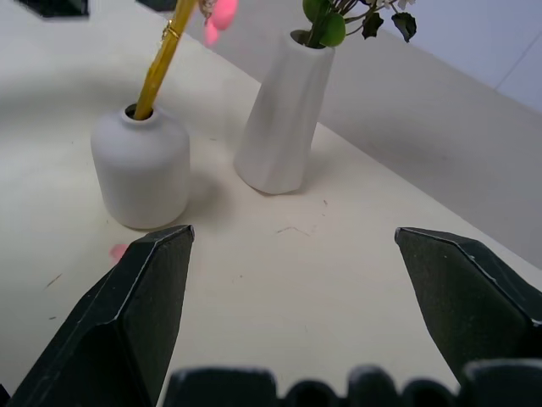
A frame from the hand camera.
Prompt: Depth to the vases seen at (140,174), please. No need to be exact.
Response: 9 inches

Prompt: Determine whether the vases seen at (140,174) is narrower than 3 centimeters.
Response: no

